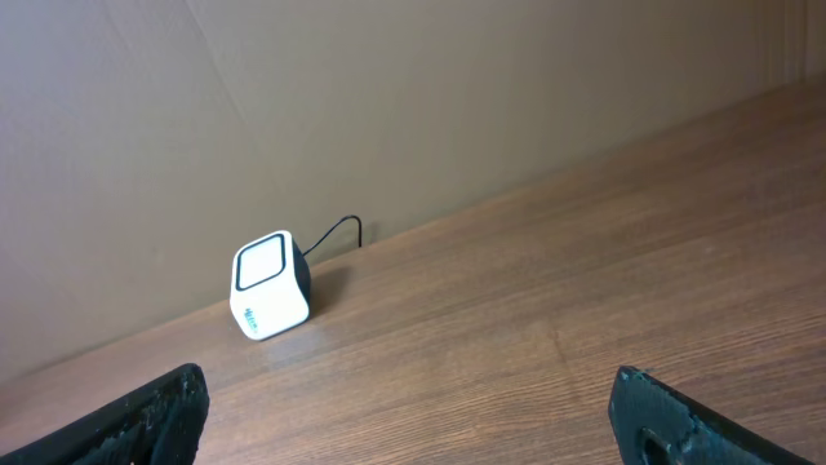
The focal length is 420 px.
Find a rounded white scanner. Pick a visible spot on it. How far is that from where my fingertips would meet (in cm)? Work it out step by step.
Where the fingertips would meet: at (408, 385), depth: about 9.5 cm
Rounded white scanner: at (271, 270), depth: about 52.7 cm
Ahead = object depth - fingertip depth = 52.7 - 9.5 = 43.2 cm
Right of the fingertips: about -17.3 cm
Down from the fingertips: about 1.4 cm
Total distance = sqrt(ahead^2 + right^2 + down^2) = sqrt(43.2^2 + (-17.3)^2 + 1.4^2) = 46.6 cm
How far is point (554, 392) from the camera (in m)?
0.30
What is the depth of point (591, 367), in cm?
30.2
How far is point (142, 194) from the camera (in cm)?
63.4
